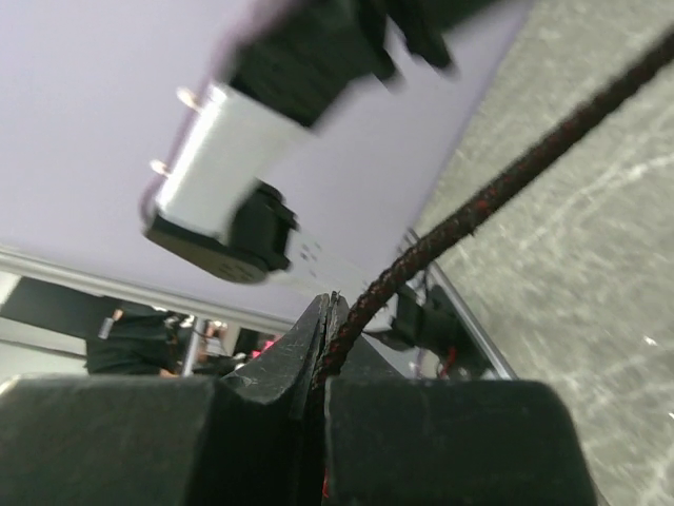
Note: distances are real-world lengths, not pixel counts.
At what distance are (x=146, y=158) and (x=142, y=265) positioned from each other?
8.72 inches

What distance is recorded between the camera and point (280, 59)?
0.19 meters

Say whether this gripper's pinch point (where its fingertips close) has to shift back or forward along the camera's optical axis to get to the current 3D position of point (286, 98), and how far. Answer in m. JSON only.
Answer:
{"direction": "forward", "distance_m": 0.061}

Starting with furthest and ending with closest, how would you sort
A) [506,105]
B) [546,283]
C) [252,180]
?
[506,105] > [546,283] > [252,180]

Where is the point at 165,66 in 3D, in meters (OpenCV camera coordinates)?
(-0.296, -0.304, 0.679)

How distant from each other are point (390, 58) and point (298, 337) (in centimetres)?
13.9

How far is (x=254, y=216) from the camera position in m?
0.40

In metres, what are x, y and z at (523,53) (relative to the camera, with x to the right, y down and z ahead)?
(0.300, -0.331, 0.688)

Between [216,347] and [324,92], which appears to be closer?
[324,92]

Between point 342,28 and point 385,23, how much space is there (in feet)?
0.08

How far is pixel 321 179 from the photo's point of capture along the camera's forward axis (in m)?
0.81

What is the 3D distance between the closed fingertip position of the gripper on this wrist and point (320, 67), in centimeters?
10.9

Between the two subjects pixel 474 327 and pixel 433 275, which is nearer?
pixel 474 327

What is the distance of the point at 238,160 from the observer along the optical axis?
27.3cm

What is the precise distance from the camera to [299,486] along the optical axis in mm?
74

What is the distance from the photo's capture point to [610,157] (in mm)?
470

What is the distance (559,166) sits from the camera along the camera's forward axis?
1.769ft

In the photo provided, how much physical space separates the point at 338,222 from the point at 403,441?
82.7 cm

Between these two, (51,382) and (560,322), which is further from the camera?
(560,322)

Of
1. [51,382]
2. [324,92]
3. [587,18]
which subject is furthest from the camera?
[587,18]

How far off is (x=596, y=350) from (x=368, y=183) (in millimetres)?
514

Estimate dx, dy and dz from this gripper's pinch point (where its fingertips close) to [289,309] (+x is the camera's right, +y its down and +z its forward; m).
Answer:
(-0.117, 0.110, 0.760)

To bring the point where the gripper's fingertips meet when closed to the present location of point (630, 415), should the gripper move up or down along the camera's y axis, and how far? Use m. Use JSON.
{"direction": "down", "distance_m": 0.131}

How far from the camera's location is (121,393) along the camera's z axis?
0.03 meters

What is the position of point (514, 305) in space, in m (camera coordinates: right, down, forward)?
(0.223, 0.071, 0.542)

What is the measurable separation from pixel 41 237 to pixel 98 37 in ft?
1.27

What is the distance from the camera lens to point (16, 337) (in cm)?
279.5
